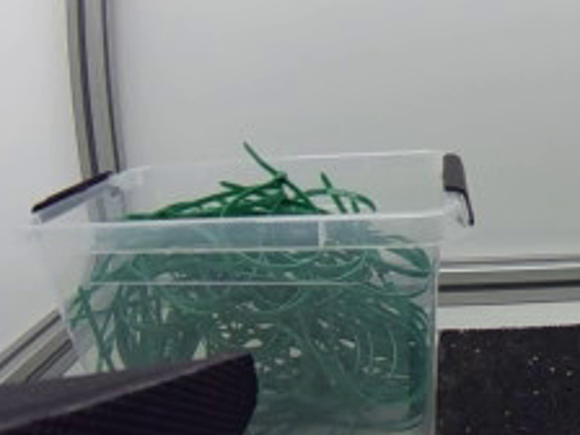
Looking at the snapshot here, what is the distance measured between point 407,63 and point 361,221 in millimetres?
339

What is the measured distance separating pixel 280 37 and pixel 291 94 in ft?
0.201

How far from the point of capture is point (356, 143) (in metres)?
0.609

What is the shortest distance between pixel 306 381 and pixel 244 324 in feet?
0.163

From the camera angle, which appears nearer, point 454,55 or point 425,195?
point 425,195

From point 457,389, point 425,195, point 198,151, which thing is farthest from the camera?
point 198,151

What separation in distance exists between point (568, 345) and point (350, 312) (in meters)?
0.238

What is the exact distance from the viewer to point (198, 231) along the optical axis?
310mm

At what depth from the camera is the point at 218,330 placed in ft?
1.111

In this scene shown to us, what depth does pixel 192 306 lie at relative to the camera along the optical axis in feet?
1.099

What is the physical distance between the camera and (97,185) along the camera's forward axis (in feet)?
1.499

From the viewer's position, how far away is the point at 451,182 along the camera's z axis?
328mm

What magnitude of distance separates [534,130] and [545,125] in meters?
0.012

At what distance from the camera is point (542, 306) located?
0.546 m

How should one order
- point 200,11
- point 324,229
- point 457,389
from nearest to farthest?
point 324,229
point 457,389
point 200,11

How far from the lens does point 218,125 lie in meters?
0.642

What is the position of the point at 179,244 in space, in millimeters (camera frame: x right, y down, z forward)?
(-60, 14, 315)

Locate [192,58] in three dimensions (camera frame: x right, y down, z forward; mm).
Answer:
(-112, -172, 627)

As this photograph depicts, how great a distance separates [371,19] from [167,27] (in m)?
0.228

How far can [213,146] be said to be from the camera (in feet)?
2.132

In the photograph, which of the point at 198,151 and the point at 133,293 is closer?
the point at 133,293

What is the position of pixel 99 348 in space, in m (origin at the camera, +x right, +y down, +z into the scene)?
(-0.130, 0.085, 0.373)

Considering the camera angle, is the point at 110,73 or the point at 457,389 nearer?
the point at 457,389
